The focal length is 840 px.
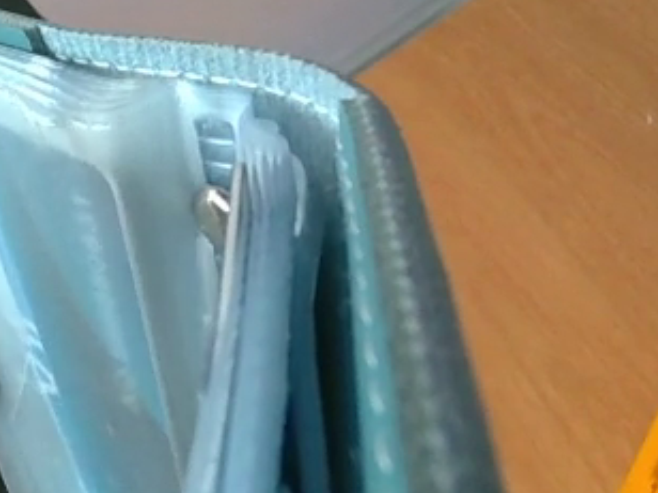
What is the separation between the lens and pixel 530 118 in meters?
0.637

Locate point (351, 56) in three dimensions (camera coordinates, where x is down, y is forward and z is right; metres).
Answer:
(-0.176, 0.784, 0.020)

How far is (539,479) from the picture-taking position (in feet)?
1.649

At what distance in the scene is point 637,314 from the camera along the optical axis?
1.746 feet

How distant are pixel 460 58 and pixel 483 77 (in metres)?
0.032

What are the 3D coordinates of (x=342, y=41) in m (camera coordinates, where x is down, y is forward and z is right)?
(-0.188, 0.775, 0.012)

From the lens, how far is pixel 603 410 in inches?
20.07

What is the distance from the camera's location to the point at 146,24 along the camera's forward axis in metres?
0.677

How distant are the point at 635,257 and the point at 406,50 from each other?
27.3 centimetres

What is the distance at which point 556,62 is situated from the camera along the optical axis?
0.654 metres

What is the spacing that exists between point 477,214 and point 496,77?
125 mm

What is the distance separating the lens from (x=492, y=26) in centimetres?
69.7

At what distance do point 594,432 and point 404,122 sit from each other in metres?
0.289

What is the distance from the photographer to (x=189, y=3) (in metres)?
0.682

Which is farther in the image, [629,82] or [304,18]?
[304,18]

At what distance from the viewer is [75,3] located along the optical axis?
638mm

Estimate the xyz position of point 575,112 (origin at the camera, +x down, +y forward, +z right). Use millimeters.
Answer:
(-98, 624, 179)

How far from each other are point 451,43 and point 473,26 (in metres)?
0.023
